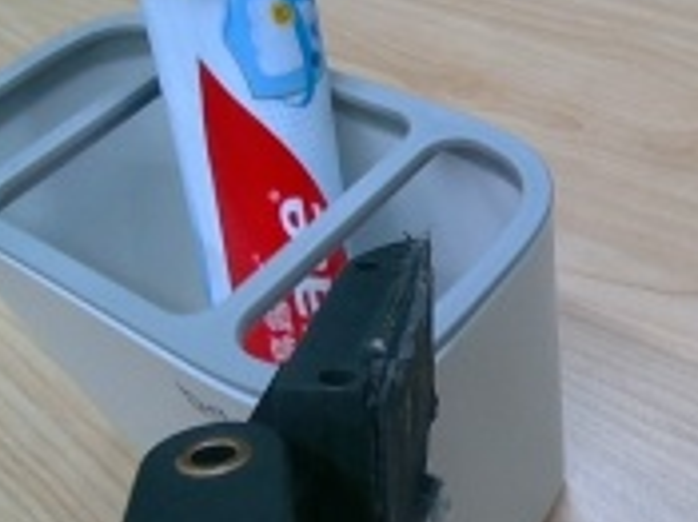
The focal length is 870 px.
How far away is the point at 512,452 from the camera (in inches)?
7.67

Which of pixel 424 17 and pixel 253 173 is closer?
pixel 253 173

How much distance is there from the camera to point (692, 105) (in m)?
0.342

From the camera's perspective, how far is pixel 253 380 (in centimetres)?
14.9

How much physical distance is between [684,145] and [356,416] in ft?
0.958

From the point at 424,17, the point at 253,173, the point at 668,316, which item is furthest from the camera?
the point at 424,17

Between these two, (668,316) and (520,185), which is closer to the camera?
(520,185)

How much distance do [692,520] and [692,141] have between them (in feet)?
0.536

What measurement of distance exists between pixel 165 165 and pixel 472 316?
0.116 m

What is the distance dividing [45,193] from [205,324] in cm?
7.5

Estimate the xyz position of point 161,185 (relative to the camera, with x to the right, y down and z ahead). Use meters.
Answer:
(-0.047, -0.020, 0.240)

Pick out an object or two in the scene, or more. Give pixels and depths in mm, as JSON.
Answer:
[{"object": "holder", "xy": [480, 344], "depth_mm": 160}, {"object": "tube", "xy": [225, 9], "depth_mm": 186}]

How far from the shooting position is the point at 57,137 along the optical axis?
0.700ft

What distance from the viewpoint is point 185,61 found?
20.1 cm

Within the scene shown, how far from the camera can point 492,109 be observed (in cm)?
36.8

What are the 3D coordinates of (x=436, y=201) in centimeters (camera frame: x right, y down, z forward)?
(2.0, -1.3, 19.4)

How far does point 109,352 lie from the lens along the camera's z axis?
195 mm

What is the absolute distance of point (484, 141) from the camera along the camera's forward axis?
0.180m
